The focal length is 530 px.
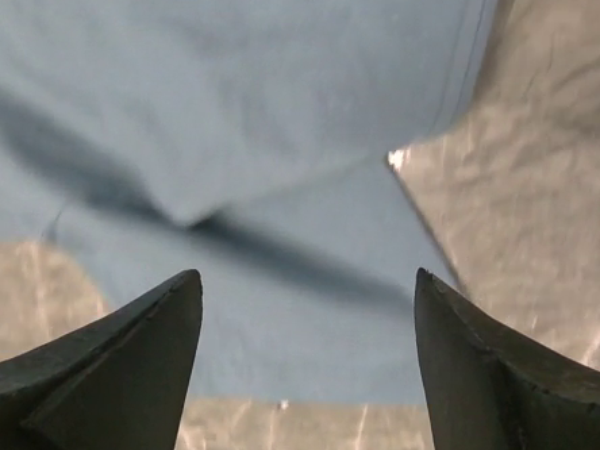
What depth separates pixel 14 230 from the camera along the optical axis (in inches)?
12.26

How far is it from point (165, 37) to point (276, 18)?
5.1cm

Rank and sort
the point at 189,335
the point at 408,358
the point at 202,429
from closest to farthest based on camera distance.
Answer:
1. the point at 189,335
2. the point at 408,358
3. the point at 202,429

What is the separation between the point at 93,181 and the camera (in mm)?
269

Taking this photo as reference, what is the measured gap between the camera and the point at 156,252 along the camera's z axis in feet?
0.92

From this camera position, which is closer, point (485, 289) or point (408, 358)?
point (485, 289)

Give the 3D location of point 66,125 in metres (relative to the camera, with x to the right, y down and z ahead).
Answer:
(-0.113, -0.048, 0.260)

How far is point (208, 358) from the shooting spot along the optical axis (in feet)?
1.00

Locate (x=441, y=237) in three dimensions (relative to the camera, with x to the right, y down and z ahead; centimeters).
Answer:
(6.0, 0.5, 22.3)

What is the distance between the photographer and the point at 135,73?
23.6 cm

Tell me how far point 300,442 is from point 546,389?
0.881 ft

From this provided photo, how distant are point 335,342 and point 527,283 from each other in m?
0.10

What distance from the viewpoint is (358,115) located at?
211 millimetres

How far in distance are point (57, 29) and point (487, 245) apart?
0.21 metres

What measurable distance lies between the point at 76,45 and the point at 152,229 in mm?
92

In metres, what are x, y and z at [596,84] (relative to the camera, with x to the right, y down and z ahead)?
(0.102, -0.048, 0.177)

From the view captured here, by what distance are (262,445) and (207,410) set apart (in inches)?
1.57

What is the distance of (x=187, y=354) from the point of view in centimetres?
13.7

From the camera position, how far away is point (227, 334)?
0.29 meters

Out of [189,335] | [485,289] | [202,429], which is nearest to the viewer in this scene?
[189,335]

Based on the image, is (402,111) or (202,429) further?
(202,429)

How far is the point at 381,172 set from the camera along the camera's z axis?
218mm

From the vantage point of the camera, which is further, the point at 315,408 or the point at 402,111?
the point at 315,408
